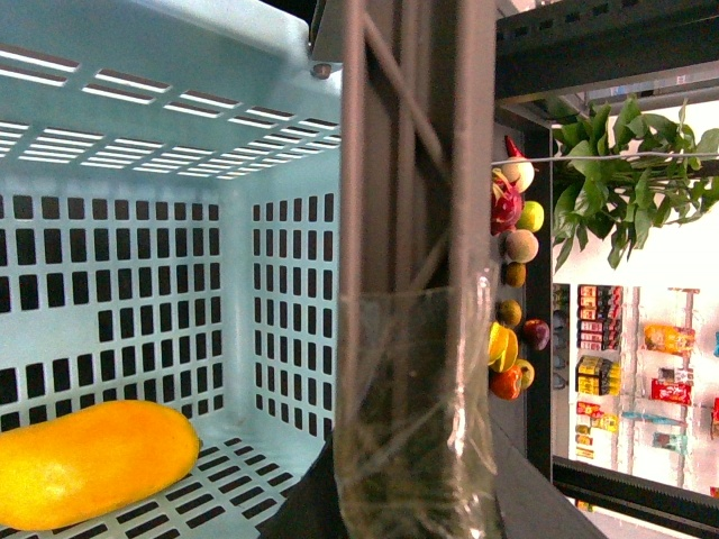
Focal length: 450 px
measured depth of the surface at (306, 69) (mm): 163
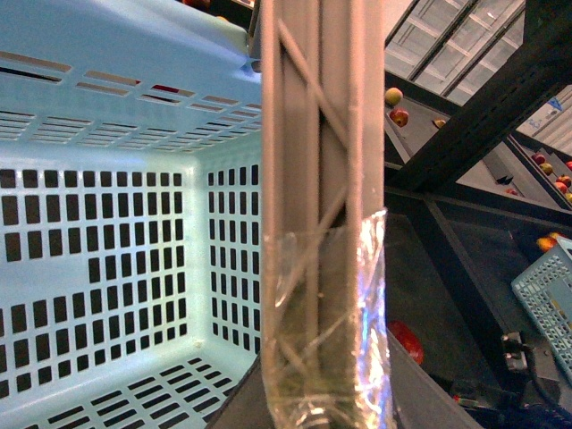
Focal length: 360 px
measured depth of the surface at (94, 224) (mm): 294
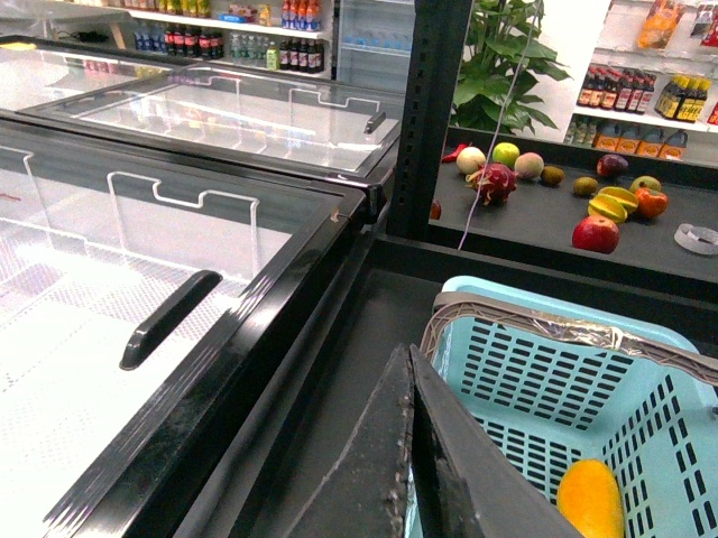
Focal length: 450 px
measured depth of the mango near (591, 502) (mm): 474
